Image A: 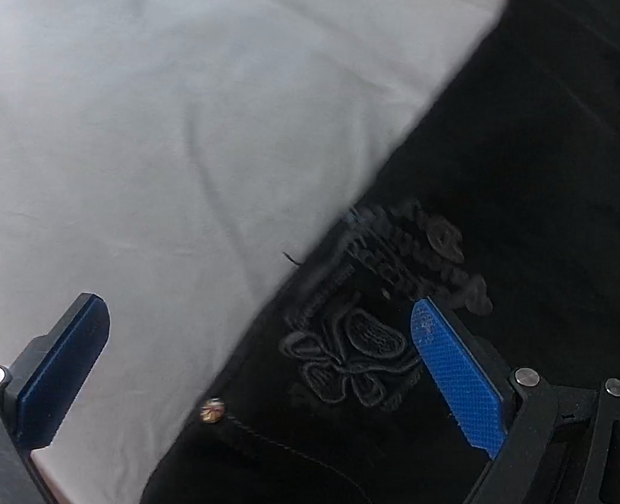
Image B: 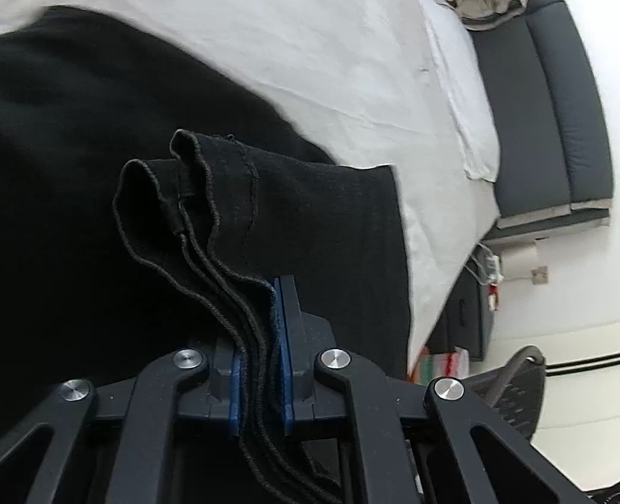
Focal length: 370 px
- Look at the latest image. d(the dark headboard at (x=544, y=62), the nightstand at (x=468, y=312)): 115.9 centimetres
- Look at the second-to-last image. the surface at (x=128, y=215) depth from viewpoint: 19.2 centimetres
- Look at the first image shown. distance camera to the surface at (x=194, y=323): 18.4 centimetres
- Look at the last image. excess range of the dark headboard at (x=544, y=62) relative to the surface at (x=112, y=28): 112.1 centimetres
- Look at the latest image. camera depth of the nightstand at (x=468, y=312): 142.9 centimetres
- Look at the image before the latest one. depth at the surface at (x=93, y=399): 17.0 centimetres
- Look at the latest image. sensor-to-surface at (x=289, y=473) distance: 9.2 centimetres
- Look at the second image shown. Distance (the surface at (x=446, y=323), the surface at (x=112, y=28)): 154.7 centimetres
